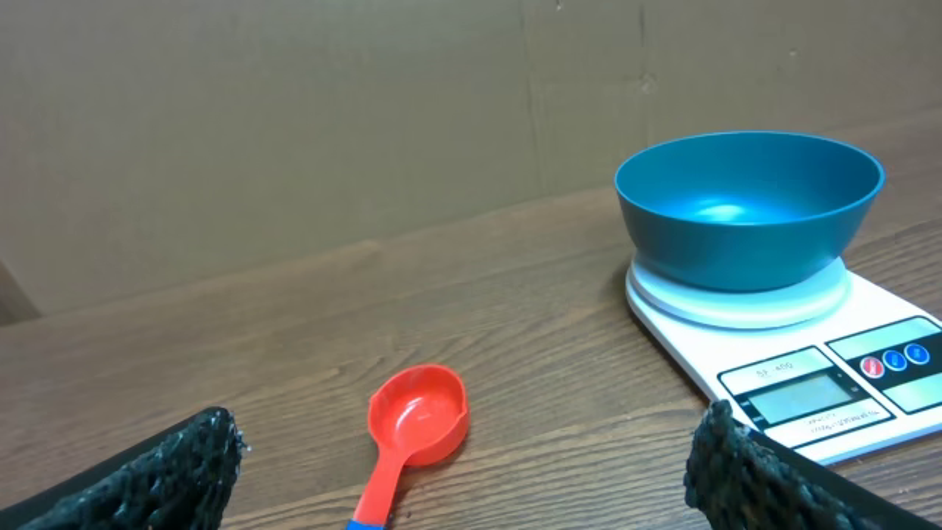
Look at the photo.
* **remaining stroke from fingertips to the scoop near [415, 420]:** 17 centimetres
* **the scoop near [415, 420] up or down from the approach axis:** down
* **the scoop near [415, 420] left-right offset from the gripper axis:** left by 4 centimetres
